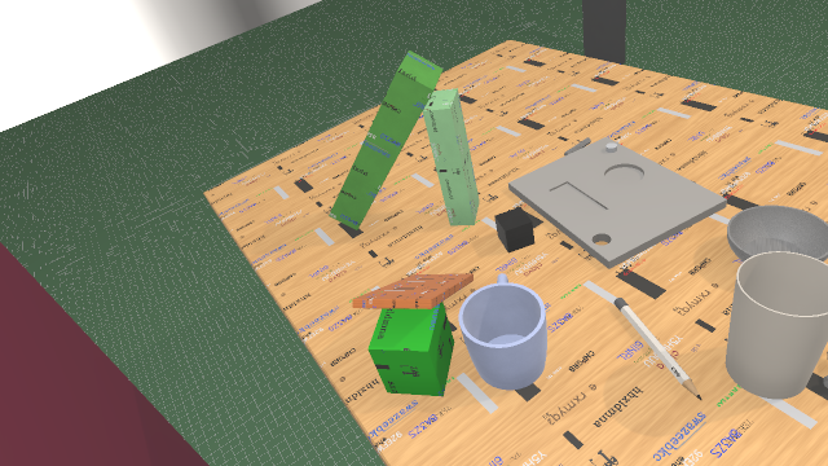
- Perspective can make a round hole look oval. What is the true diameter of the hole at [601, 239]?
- Approximately 2 cm
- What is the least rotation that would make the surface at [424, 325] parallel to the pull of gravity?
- Approximately 90 degrees
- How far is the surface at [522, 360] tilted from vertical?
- Approximately 2 degrees
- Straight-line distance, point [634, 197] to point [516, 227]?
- Approximately 16 cm
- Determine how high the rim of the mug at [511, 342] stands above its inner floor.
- Approximately 7 cm
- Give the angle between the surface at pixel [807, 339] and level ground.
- Approximately 88 degrees
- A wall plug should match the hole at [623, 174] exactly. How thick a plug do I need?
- Approximately 5 cm
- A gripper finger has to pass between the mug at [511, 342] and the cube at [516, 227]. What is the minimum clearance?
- Approximately 9 cm
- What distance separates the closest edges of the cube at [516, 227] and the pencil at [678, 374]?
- Approximately 13 cm
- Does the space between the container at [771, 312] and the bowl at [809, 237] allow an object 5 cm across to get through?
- Yes
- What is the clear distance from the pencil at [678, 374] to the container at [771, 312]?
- Approximately 3 cm
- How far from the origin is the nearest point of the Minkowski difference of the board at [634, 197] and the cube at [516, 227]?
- Approximately 3 cm
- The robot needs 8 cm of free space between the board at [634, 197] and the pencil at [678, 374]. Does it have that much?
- No
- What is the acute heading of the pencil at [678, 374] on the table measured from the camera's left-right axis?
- Approximately 75 degrees
